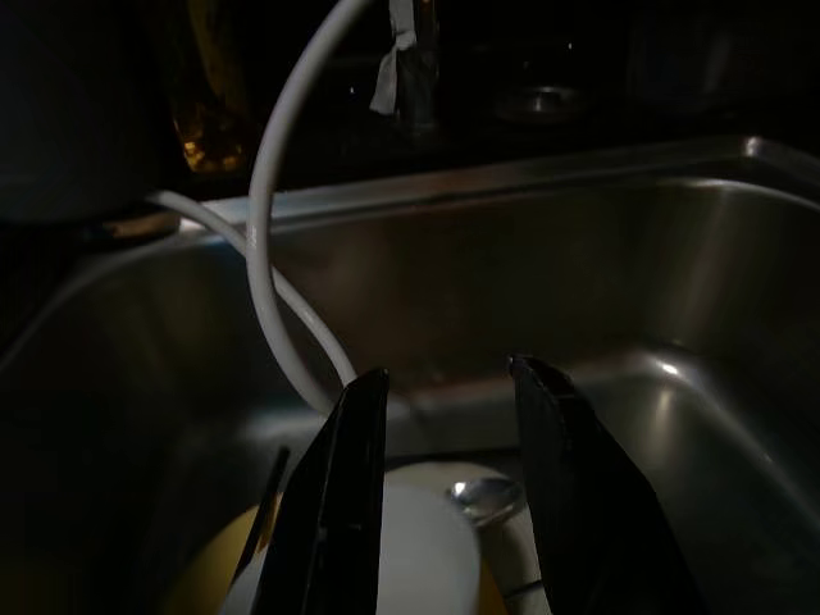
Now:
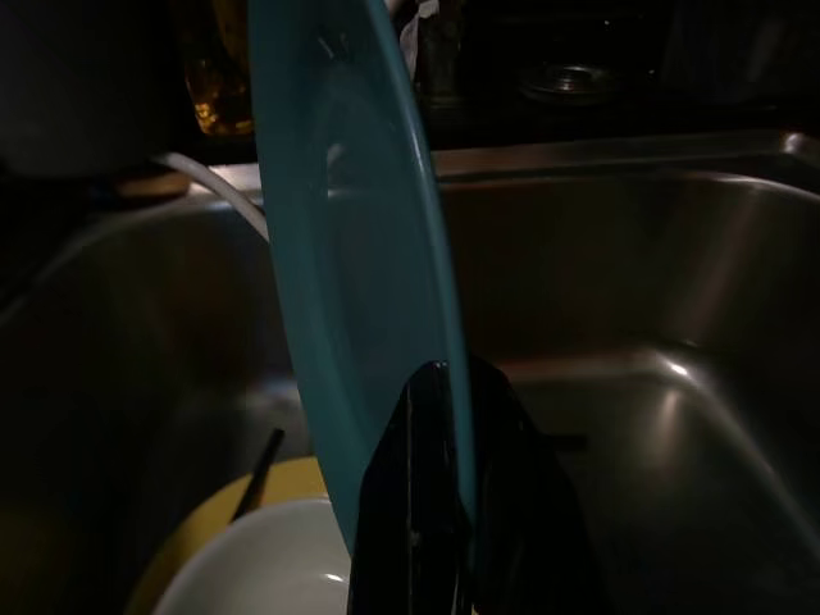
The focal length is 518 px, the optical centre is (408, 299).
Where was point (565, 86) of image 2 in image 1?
[537, 107]
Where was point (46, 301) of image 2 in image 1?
[45, 344]
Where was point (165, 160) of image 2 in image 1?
[157, 199]
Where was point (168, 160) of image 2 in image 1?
[159, 198]
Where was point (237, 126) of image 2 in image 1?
[224, 162]
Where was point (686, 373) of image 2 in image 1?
[676, 372]
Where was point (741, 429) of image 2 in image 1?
[735, 422]
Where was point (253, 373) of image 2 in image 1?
[252, 404]
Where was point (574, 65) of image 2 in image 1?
[543, 87]
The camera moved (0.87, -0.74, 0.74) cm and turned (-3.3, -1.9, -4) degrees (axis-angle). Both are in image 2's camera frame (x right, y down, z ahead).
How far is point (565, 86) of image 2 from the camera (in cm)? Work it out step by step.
Match in image 1: (537, 107)
Lens distortion: small
With the camera's turn undone = (537, 107) rotated by (3.3, 1.9, 4) degrees = (573, 81)
Parallax in x = 573 - 565 = 8 px, too small to triangulate
Estimated depth: about 43.9 cm
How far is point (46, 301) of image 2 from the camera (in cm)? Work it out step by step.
Match in image 1: (45, 344)
Lens distortion: small
With the camera's turn undone = (45, 344) rotated by (3.3, 1.9, 4) degrees = (70, 289)
Parallax in x = 70 - 46 = 24 px
Pixels from centre = 70 - 408 = -338 px
Depth = (focal length * move right - pixels from centre * move ahead) / parallax = (518 * 0.87 - (-338) * 0.74) / 24 = (450.66 - (-250.12)) / 24 = 700.78 / 24 = 29.2 cm
